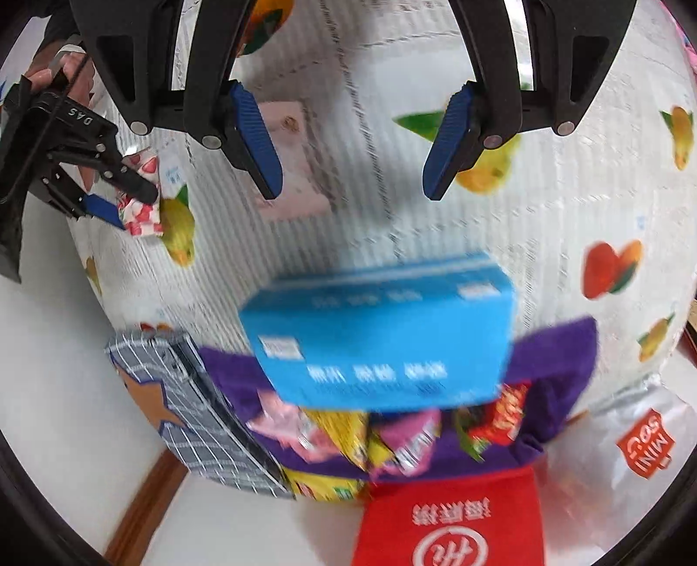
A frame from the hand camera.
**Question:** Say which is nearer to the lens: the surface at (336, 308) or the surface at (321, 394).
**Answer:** the surface at (336, 308)

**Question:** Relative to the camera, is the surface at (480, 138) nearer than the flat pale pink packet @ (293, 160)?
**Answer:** yes

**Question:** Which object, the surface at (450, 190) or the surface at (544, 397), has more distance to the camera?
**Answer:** the surface at (544, 397)

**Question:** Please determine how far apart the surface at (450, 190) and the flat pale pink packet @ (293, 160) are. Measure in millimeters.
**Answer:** 93 mm

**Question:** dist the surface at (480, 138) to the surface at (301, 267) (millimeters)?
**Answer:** 148 mm

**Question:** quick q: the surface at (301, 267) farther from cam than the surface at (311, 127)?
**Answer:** yes

